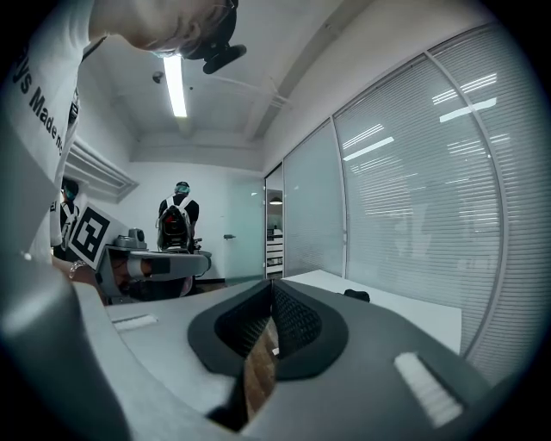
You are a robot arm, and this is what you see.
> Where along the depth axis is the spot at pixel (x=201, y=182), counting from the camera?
255.4 cm
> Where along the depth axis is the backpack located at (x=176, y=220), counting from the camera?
117.3 cm
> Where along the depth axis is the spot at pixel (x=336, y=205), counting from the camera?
119.7 cm
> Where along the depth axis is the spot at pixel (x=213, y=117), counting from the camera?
233.0 cm
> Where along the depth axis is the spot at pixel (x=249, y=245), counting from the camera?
279.2 cm
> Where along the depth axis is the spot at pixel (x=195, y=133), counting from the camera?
254.5 cm
